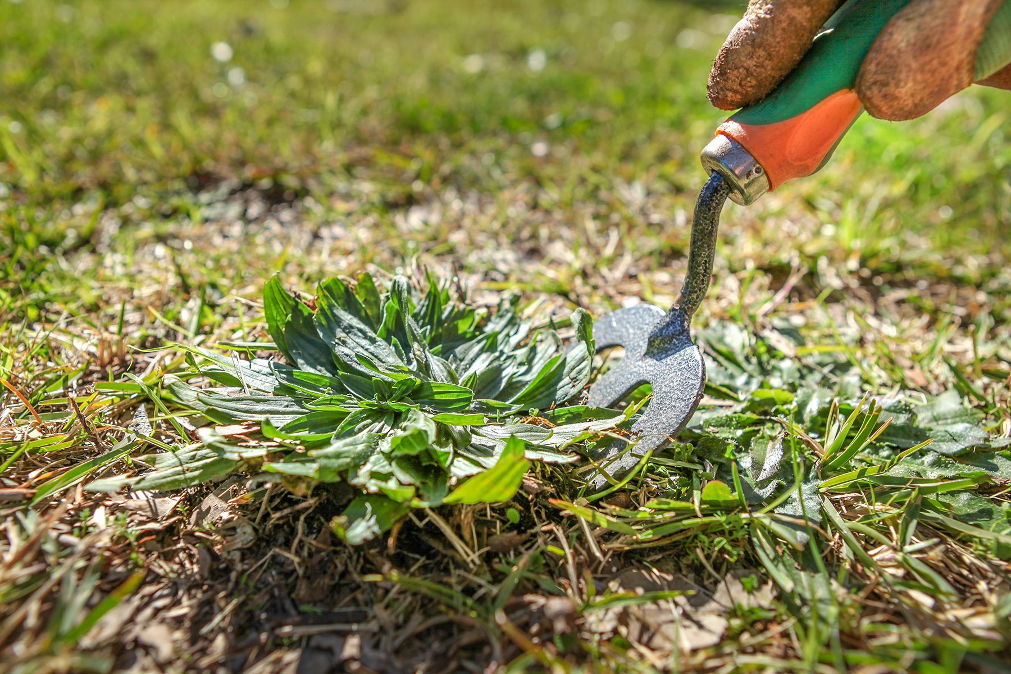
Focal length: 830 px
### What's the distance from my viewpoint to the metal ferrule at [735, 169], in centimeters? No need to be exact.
25 cm

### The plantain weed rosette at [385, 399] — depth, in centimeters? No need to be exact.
27 cm

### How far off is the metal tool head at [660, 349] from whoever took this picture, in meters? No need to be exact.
0.28 m

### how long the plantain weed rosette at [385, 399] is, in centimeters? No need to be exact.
17 cm

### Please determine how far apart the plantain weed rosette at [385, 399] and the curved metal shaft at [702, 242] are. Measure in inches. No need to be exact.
5 in

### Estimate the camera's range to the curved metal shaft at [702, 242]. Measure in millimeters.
274 mm

